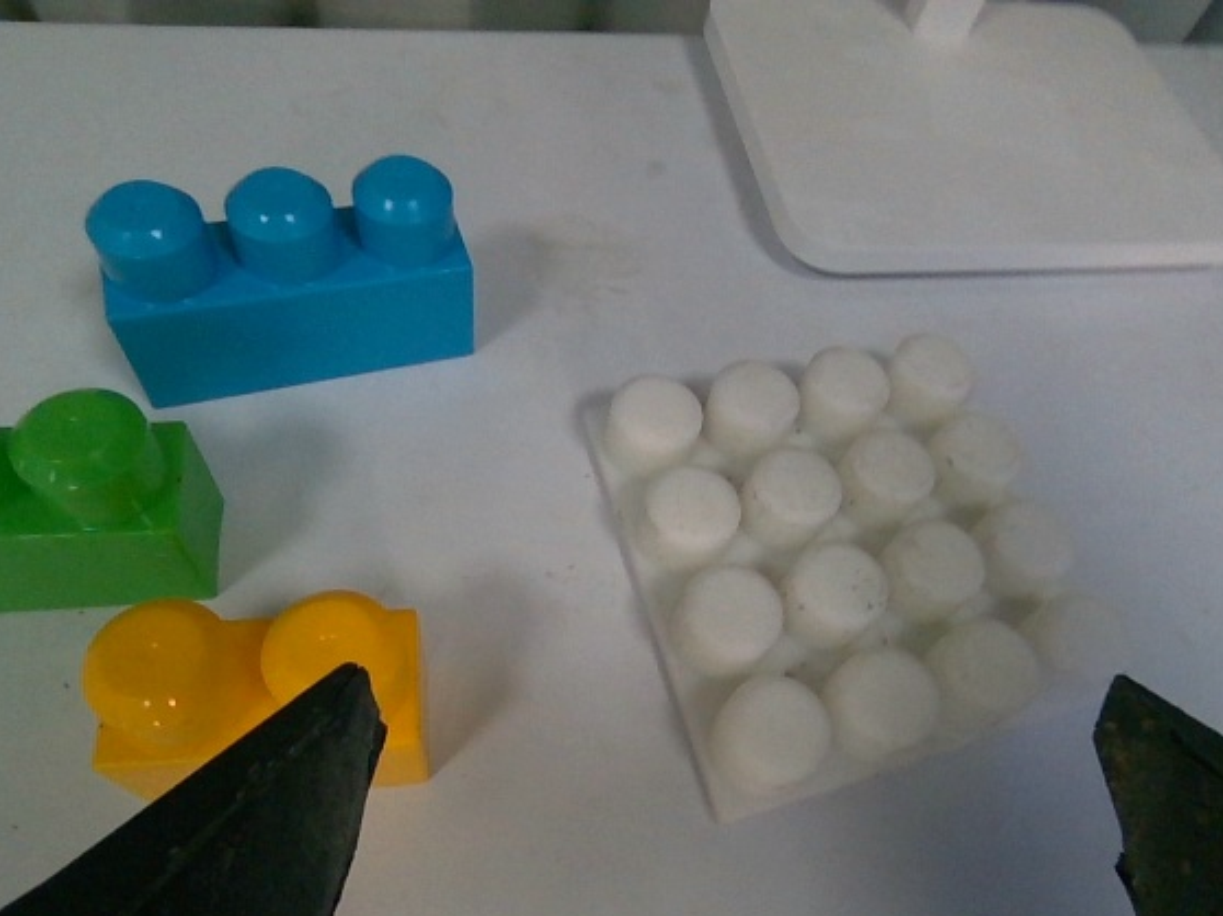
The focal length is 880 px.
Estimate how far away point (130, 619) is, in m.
0.167
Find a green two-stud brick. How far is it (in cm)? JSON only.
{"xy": [82, 502], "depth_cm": 18.5}
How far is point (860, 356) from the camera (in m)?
0.279
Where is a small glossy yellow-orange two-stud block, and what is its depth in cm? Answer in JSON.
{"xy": [257, 693], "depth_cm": 17.8}
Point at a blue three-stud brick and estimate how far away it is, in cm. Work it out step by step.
Position in the image: (279, 275)
Edges: (103, 302), (461, 239)
Size in the image = √((461 - 103)² + (302 - 239)²) = 364 px
Actual size ≈ 9.5 cm
Distance = focal length × actual size / size in the image = 880 × 9.5 / 364 = 23.0 cm
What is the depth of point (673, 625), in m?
0.236
